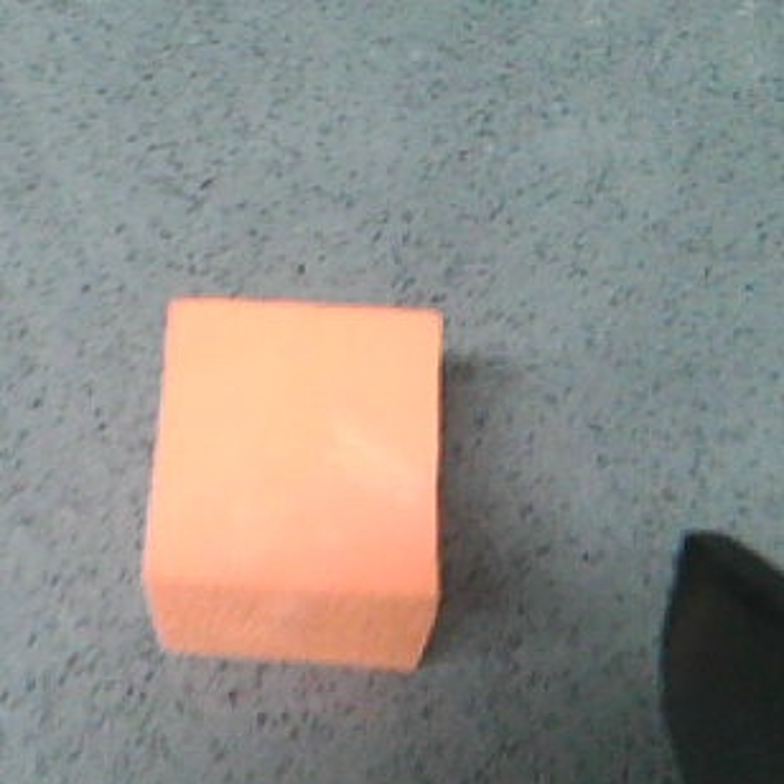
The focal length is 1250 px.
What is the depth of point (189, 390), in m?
0.263
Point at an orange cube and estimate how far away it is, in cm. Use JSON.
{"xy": [296, 467], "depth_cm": 25.4}
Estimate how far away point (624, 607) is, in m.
0.300
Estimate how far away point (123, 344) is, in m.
0.338
